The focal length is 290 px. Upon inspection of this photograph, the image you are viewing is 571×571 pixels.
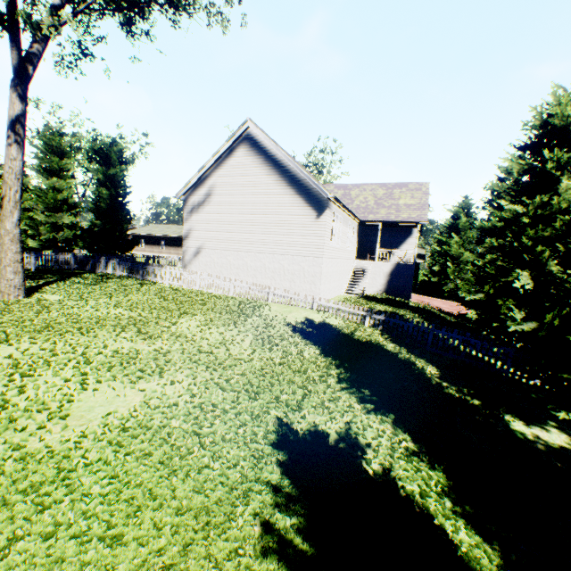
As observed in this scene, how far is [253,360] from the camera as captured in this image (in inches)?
308

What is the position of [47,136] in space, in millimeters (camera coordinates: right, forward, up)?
(-22655, 27203, 14154)

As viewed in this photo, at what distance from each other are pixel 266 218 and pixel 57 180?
2501 centimetres

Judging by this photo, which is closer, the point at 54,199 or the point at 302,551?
the point at 302,551

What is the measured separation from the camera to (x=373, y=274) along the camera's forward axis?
2480 cm

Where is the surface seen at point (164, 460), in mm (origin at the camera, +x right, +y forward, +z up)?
(-1724, 4070, -2499)

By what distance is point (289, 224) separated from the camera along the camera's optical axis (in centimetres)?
1684

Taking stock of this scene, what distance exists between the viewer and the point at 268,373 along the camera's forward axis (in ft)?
23.6

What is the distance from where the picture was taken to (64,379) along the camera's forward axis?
5672 mm

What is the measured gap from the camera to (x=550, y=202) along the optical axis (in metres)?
11.3

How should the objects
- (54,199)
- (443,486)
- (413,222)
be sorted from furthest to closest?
1. (54,199)
2. (413,222)
3. (443,486)

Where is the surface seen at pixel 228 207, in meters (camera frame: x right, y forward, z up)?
(-3.65, 18.39, 5.03)

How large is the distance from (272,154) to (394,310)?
454 inches

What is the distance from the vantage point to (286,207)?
55.2ft

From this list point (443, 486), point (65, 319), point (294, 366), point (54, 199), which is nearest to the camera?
point (443, 486)

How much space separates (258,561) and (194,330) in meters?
7.03

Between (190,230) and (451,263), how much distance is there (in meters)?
29.7

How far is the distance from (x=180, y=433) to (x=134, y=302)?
9.09 m

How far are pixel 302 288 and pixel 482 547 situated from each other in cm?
1346

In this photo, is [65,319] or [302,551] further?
[65,319]

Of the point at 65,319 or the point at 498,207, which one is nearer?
the point at 65,319

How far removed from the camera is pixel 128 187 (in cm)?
2780

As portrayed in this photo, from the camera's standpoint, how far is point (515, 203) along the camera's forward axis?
1212 cm
